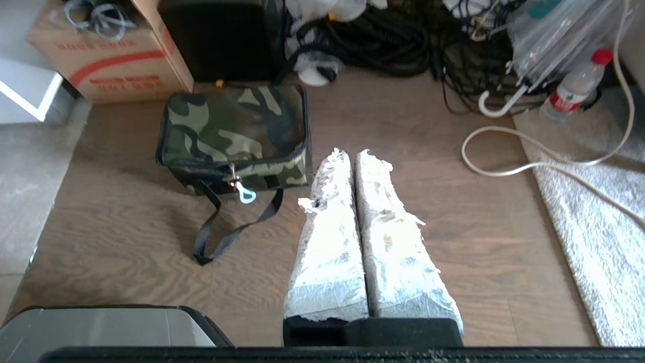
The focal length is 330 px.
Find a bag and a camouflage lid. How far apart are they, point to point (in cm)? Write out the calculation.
Bag: pixel (234, 147), depth ≈ 66.9 cm
Camouflage lid: pixel (229, 125), depth ≈ 68.6 cm
Difference in the image plane ≈ 5.2 cm
Depth difference = 68.6 − 66.9 = 1.7 cm
Straight-line distance = √(difference in the image plane² + depth difference²) = √(5.2² + 1.7²) = 5.5 cm
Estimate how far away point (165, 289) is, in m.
0.706
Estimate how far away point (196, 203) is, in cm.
79.7
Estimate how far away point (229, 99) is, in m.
0.708
